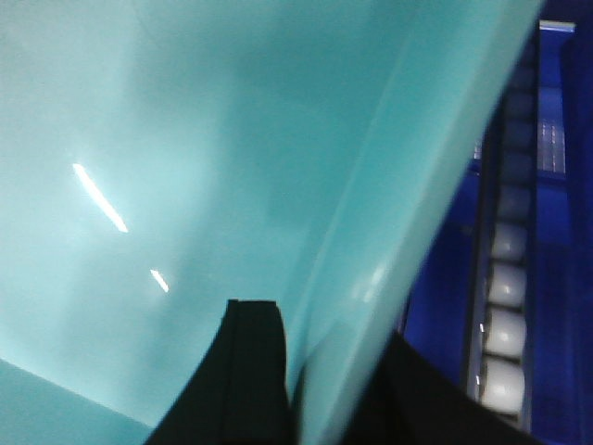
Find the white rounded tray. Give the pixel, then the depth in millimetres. Not visible
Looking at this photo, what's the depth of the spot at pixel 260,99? About 171 mm
